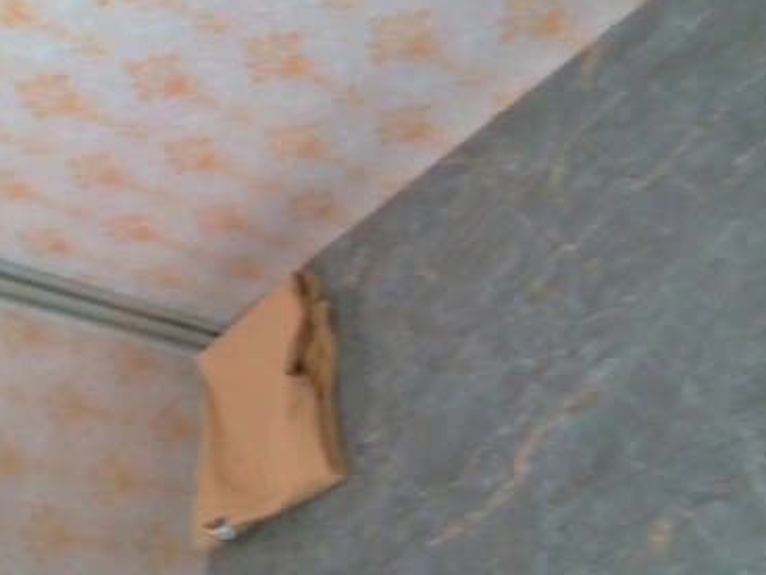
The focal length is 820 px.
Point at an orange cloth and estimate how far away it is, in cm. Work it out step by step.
Pixel: (271, 448)
Edge pixels: (269, 294), (269, 515)
Apparent size = 515 − 294 = 221 px
True size ≈ 20.5 cm
Distance = focal length × true size / apparent size = 820 × 20.5 / 221 = 76.1 cm
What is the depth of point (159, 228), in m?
0.806
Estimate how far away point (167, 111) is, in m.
0.654
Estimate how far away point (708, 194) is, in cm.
45.8
